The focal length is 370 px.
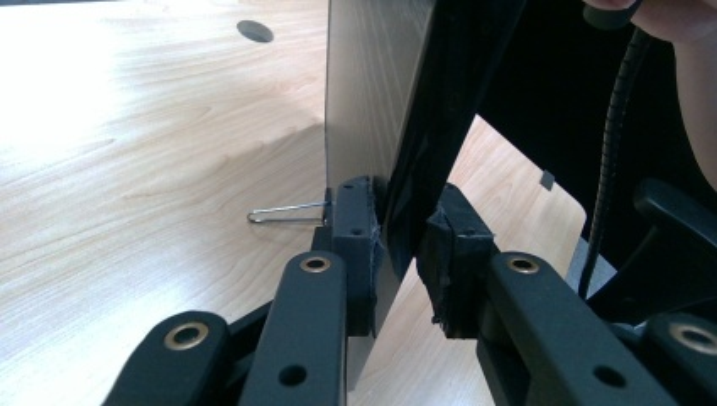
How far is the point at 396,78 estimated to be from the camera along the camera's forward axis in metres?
0.085

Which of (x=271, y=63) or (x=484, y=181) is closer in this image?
(x=271, y=63)

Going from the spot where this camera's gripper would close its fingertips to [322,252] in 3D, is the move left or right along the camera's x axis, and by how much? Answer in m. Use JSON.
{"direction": "left", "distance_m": 0.017}

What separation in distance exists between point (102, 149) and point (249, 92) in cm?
16.8

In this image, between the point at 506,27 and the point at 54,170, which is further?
the point at 54,170

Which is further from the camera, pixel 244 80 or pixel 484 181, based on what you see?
pixel 484 181

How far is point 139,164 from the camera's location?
0.309 meters

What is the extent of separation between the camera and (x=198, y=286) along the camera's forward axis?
0.892ft

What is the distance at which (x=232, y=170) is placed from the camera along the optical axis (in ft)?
1.136

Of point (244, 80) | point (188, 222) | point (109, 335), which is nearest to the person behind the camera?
point (109, 335)

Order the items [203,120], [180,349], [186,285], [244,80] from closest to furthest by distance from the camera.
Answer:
[180,349] → [186,285] → [203,120] → [244,80]

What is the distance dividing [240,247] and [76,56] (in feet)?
0.824

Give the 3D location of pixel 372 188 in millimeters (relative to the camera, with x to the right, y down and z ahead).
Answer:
(4, -4, 108)

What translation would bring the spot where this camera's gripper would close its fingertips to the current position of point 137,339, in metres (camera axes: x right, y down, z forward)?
(-0.153, 0.087, 0.126)

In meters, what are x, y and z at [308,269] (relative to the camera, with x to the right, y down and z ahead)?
(-0.010, 0.013, 0.072)

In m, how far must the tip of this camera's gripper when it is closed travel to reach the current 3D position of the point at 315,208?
0.254

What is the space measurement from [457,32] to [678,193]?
52.7 centimetres

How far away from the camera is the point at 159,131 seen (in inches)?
13.31

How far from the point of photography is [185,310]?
0.849 feet

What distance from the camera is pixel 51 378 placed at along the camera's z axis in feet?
0.687

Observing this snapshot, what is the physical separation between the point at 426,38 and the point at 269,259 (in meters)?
0.270

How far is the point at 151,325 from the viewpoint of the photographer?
0.245m

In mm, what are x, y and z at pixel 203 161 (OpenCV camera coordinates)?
(-143, -38, 339)

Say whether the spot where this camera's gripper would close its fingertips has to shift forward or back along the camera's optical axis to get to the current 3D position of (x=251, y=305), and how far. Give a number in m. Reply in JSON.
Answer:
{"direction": "forward", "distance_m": 0.168}

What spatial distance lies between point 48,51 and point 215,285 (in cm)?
27.8

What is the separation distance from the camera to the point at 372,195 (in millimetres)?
101

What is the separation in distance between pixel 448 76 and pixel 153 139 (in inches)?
13.10
